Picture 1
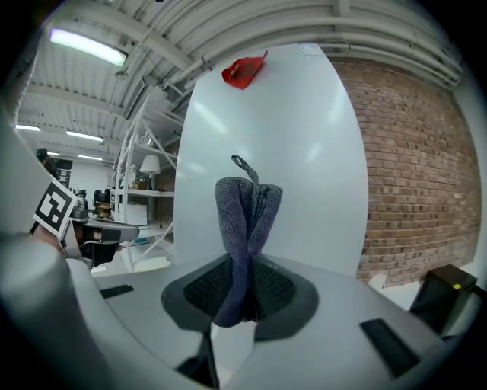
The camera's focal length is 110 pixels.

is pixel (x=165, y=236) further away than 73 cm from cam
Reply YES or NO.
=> YES.
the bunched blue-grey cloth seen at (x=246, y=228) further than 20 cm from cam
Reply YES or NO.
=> NO.
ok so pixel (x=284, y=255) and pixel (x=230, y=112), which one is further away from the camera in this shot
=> Pixel (x=230, y=112).
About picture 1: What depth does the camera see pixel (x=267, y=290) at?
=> 7.6 cm.
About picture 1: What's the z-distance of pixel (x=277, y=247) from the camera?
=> 21.6 cm.
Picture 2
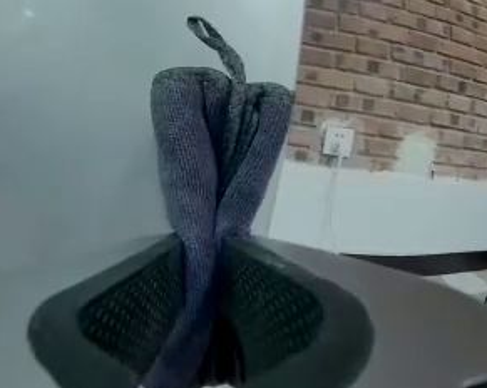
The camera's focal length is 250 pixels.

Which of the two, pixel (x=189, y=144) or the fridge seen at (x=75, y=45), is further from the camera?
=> The fridge seen at (x=75, y=45).
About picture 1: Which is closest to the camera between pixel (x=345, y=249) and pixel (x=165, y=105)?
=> Pixel (x=345, y=249).
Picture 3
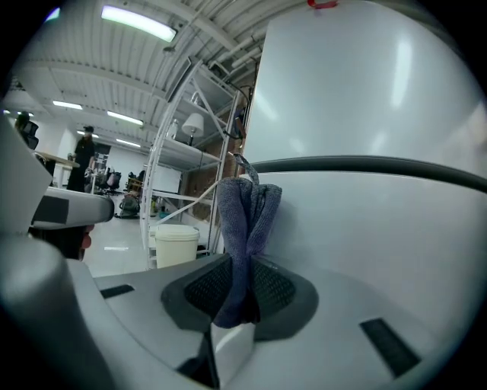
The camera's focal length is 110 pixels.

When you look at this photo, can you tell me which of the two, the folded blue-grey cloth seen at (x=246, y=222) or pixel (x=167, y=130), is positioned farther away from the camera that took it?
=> Pixel (x=167, y=130).
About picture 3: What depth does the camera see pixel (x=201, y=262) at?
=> 8.1 cm.
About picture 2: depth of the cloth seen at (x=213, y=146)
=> 10.2 cm.
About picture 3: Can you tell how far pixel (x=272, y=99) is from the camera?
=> 13.8 cm.
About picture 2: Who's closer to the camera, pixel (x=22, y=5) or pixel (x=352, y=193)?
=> Pixel (x=22, y=5).
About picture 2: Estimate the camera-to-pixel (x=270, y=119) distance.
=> 9.8 cm.
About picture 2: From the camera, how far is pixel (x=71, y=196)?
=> 15.5 cm.
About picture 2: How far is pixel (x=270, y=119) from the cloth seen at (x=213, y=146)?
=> 2.6 cm.
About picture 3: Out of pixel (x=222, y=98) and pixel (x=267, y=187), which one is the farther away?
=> Pixel (x=222, y=98).
